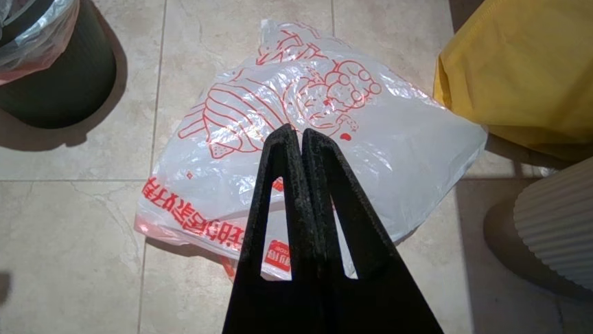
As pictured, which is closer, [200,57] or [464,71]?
[464,71]

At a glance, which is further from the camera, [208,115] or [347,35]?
[347,35]

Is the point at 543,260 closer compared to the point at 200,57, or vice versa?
the point at 543,260

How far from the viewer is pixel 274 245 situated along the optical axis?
58.8 centimetres

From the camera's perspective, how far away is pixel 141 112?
2.368 feet

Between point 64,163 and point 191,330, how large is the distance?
33.5 centimetres

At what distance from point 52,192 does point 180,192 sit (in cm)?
26.0

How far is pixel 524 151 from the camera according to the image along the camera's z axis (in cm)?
74.2

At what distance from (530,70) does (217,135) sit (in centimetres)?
40.4

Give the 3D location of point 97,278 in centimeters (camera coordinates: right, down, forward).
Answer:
(-29.8, 16.7, 64.4)

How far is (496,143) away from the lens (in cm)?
74.1

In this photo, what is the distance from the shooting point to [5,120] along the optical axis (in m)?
0.712

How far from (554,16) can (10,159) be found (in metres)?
0.789

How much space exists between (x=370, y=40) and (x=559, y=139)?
12.95 inches

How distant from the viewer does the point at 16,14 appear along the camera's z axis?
1.527 feet

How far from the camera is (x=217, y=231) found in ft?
1.888

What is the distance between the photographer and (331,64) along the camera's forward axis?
0.640m

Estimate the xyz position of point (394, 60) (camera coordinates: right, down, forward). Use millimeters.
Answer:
(168, -181, 765)

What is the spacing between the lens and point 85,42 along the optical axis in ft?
1.984

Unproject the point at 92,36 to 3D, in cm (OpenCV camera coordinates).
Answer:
(-30.0, -19.2, 62.9)

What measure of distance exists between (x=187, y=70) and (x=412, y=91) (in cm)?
37.1
